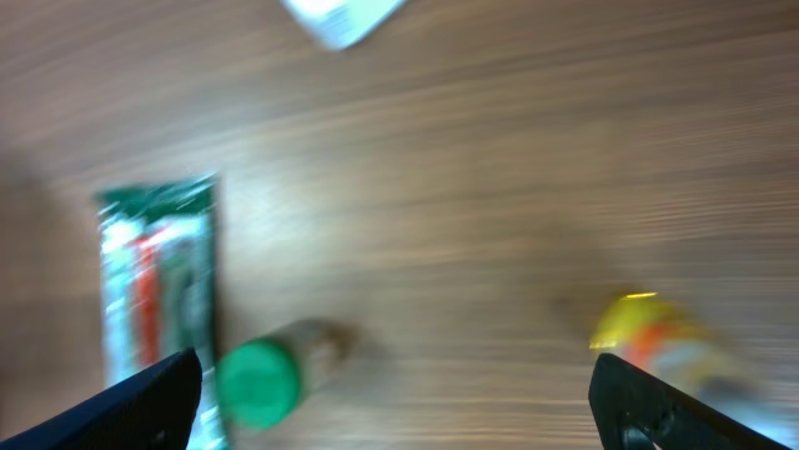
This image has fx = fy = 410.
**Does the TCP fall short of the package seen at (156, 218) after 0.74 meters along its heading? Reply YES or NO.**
NO

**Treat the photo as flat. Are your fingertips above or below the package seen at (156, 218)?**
The fingertips appear below the package seen at (156, 218) in the photo.

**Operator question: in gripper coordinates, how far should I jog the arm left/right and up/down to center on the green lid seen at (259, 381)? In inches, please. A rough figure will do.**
You'd move 4 inches to the left and 6 inches down.

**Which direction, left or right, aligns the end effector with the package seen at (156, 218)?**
Left, judging by the image.

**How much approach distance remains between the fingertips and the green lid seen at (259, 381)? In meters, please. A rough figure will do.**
The green lid seen at (259, 381): 0.15 meters.

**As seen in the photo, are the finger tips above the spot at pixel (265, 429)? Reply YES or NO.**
YES.

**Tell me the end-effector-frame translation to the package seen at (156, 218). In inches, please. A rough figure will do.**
In the end effector's own frame, reaching the package seen at (156, 218) takes a move of 10 inches to the left, 4 inches down and 12 inches forward.

